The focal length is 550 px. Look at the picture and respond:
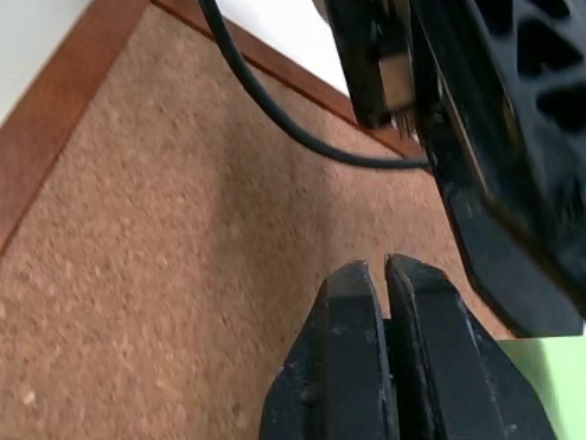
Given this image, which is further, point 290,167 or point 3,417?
point 290,167

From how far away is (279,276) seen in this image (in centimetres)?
19.7

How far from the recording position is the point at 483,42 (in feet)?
0.278

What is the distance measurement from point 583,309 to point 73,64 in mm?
174

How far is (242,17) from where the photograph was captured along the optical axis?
280mm

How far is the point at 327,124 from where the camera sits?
0.861ft

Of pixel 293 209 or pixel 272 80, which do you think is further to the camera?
pixel 272 80

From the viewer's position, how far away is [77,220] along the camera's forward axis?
163 mm

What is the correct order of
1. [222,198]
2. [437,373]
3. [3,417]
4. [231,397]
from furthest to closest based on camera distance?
[222,198]
[231,397]
[3,417]
[437,373]

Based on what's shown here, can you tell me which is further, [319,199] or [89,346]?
[319,199]

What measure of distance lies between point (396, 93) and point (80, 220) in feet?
0.322

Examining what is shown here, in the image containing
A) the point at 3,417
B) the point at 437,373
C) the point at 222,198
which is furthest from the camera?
the point at 222,198

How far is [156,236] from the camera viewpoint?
176 mm

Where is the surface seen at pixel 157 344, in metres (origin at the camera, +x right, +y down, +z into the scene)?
(-0.038, 0.036, 0.158)

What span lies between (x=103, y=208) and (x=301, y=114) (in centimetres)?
11.3

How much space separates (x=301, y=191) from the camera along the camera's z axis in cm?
22.6

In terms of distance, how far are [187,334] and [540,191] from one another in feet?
0.382

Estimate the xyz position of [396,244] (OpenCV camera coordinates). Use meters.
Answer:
(0.047, 0.011, 0.245)

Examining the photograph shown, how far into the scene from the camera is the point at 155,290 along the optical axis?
0.166 meters

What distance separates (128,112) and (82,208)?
45mm

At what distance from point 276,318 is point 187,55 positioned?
0.380 feet

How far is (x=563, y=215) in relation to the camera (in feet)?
0.249

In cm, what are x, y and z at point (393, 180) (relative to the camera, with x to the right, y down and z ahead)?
(5.0, -1.9, 27.1)
